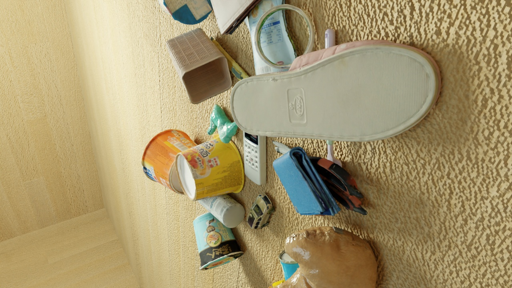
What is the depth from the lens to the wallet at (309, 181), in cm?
54.0
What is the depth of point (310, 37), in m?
0.501
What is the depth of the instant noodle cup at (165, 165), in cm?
91.5
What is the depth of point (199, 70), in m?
0.667
